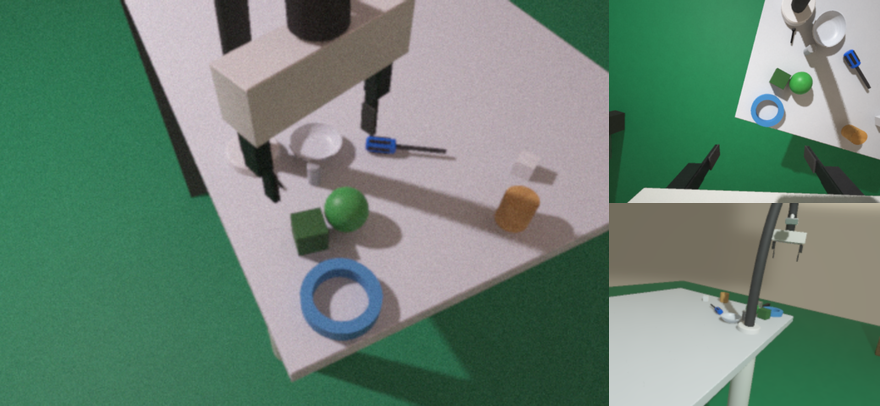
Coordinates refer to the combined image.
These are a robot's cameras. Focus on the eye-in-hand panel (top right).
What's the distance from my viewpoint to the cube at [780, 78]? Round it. 37 cm
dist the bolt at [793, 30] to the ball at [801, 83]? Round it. 16 cm
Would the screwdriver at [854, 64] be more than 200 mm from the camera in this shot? yes
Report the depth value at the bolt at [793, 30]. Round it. 38 cm
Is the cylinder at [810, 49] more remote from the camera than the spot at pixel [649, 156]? no
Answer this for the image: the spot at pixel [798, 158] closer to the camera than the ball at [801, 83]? no
